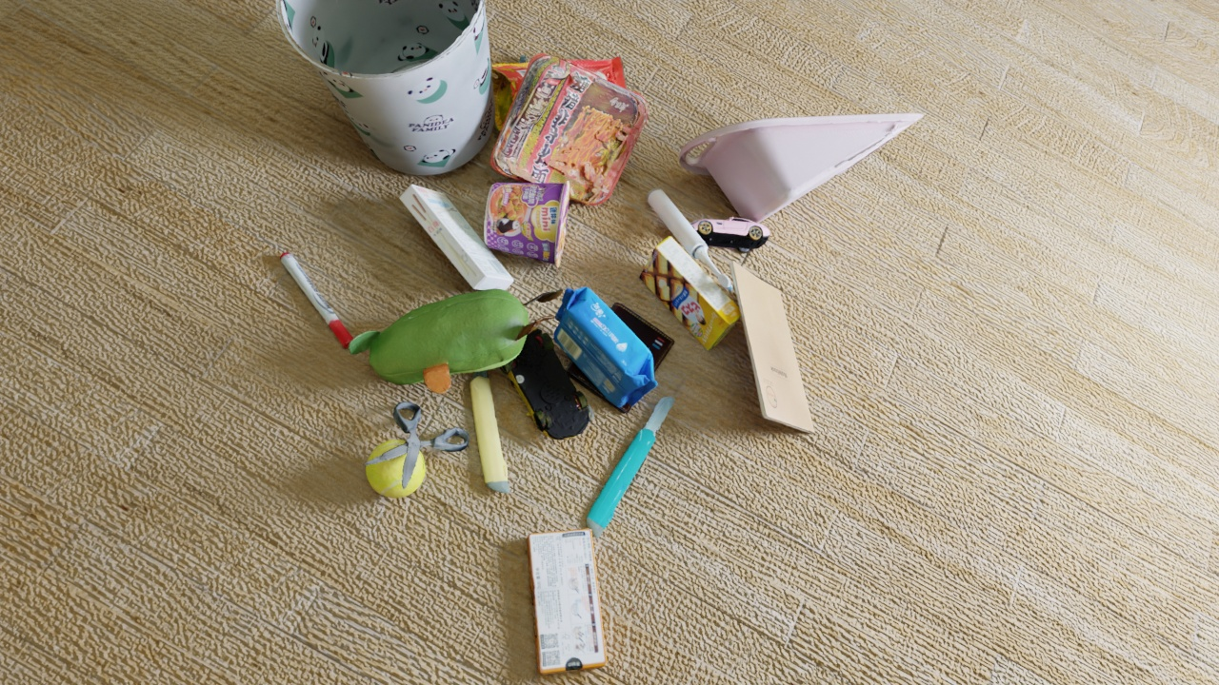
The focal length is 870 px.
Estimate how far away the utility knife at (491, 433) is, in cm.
105.0
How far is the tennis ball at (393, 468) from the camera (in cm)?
98.5
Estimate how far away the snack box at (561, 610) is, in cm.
98.7
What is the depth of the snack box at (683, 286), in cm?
113.7
